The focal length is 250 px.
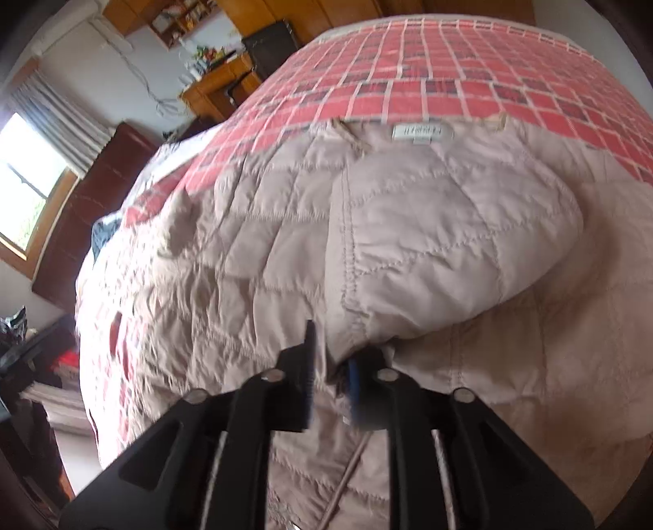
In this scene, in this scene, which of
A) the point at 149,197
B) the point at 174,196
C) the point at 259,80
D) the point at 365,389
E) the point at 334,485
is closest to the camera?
the point at 365,389

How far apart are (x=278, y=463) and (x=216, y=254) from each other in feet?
0.61

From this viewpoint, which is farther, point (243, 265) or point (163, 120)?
point (163, 120)

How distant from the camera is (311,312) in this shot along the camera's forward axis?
0.16 metres

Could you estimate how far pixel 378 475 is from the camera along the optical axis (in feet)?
0.33

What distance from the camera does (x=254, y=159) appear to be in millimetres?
262

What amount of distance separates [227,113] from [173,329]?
285.7 cm

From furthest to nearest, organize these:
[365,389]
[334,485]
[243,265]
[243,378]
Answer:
[243,265] → [243,378] → [334,485] → [365,389]

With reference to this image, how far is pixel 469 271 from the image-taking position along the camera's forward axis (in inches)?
4.08

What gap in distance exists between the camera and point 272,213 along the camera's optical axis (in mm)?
217

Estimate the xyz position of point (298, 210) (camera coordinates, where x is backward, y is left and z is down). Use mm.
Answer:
(-206, 25, -49)

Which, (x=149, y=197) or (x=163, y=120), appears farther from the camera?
(x=163, y=120)

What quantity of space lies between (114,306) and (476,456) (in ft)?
1.51

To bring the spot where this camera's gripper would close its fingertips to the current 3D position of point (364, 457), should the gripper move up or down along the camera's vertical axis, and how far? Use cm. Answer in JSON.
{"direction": "down", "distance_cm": 6.8}

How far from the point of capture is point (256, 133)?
1.080 ft

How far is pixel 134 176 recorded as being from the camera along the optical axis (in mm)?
1826

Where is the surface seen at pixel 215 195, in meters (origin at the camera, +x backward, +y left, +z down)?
(-0.266, 0.131, -0.086)

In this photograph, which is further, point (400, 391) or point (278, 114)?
point (278, 114)

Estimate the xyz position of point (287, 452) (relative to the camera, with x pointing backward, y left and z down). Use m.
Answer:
(-0.125, 0.025, 0.114)

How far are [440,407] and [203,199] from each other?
326 mm

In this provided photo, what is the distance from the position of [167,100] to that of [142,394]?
10.178 feet

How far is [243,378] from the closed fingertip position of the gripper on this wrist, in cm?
7.8

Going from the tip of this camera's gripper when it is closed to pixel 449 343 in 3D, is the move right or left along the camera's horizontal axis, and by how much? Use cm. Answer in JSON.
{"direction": "right", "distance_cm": 6.5}

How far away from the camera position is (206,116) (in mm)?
2251

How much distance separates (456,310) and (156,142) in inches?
121.54

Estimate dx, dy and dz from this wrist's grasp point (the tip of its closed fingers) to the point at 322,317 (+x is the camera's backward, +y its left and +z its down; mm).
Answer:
(-30, 5, -5)

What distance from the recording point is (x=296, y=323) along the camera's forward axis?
0.16m
